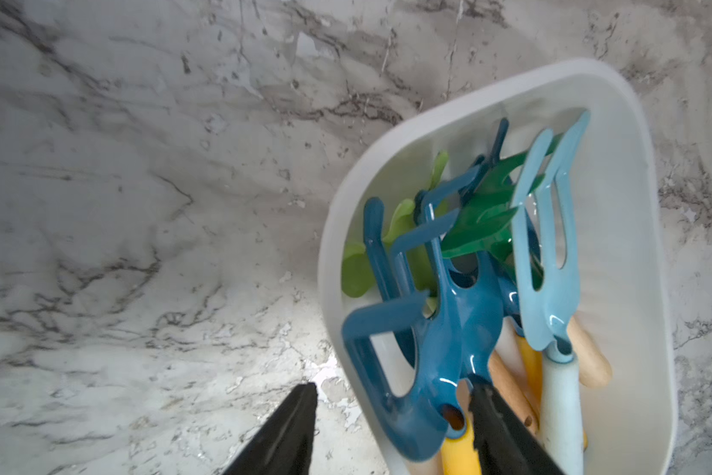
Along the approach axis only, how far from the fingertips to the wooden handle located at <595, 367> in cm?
Approximately 6.7 cm

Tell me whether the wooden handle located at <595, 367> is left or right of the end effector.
Right

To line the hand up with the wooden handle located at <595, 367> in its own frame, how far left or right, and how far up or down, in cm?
Right by 13.1 cm, then down by 6.6 cm

